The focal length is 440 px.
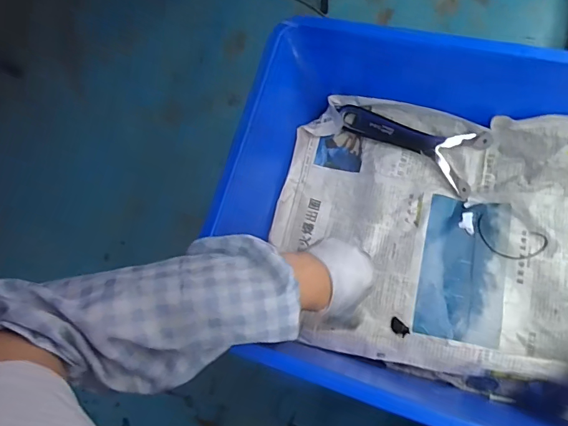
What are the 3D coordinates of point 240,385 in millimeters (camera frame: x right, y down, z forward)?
(-104, 433, 1124)

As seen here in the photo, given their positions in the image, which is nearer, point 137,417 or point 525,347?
point 525,347

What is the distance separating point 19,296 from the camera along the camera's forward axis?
363 mm

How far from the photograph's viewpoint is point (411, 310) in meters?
0.488

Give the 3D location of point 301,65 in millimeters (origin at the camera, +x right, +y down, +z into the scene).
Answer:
(23, -179, 531)

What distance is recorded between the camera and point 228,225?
452 mm

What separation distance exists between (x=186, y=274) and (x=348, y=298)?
0.499ft

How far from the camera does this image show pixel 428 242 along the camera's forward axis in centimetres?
50.8

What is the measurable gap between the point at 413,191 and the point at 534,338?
22.2cm

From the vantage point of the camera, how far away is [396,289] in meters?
0.503

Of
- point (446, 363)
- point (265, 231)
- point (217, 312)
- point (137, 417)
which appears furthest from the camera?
point (137, 417)

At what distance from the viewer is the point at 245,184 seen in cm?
46.9

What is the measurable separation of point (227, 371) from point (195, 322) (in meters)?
0.822

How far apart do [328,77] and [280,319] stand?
0.345m

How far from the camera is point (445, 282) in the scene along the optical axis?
1.594 ft

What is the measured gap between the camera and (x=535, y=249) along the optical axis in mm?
470

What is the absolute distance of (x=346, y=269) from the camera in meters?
0.419

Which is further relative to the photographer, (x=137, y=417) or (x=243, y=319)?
(x=137, y=417)

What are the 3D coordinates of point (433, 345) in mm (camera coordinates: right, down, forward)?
(161, 144, 452)

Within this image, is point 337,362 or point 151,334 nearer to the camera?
point 151,334

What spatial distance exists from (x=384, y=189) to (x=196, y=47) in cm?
125.9

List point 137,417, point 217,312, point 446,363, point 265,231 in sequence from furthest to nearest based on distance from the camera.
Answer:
point 137,417
point 265,231
point 446,363
point 217,312

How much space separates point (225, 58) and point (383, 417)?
1.212m
